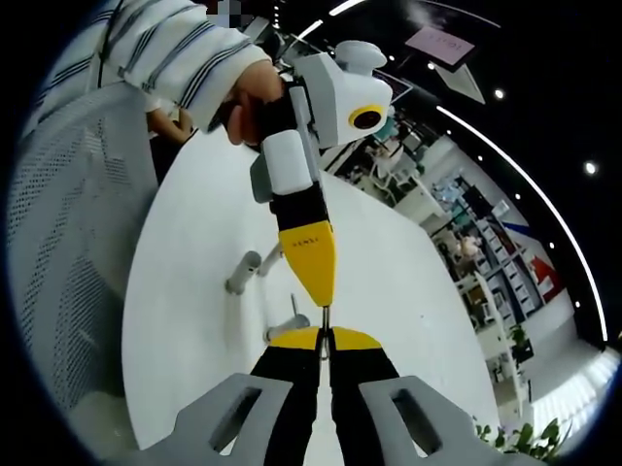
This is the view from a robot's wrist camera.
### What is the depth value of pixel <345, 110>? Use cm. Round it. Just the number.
12

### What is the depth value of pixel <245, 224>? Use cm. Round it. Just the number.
30

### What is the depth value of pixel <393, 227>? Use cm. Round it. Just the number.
73

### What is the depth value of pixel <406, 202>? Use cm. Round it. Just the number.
336

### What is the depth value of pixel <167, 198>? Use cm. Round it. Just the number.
23

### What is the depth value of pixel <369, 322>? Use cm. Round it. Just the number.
34

